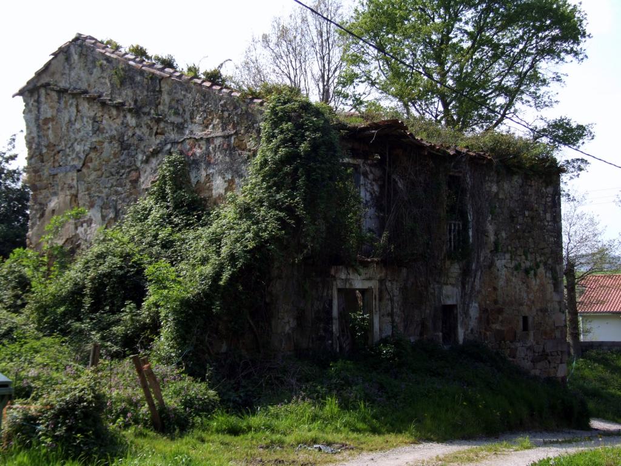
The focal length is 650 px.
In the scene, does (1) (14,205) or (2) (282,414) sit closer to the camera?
(2) (282,414)

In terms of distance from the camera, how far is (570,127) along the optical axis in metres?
22.0

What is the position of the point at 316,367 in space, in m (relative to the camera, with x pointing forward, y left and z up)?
(10.84, -0.11, -2.25)

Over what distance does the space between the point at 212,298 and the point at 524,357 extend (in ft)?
28.7

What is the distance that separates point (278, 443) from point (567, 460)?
355cm

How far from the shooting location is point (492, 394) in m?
12.1

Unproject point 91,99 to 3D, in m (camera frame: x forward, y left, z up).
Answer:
(14.62, 4.94, 3.00)

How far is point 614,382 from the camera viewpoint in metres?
21.3

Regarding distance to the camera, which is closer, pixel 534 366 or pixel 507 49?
pixel 534 366

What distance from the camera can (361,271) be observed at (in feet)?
40.6

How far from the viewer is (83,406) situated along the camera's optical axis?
723 cm

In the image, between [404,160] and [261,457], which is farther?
[404,160]

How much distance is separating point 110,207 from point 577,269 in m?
20.8

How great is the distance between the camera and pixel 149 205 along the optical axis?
13148 mm

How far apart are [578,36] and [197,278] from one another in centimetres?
1792

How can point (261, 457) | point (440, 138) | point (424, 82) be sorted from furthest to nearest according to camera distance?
1. point (424, 82)
2. point (440, 138)
3. point (261, 457)

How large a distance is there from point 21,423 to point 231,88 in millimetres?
8102

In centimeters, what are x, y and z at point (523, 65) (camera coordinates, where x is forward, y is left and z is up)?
(2292, -752, 591)

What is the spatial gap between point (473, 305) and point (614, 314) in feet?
91.5

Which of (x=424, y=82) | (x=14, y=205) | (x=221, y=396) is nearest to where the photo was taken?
(x=221, y=396)

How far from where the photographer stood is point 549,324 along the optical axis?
1628 centimetres

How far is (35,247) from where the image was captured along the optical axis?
49.7 feet

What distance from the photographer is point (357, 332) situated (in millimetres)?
12453
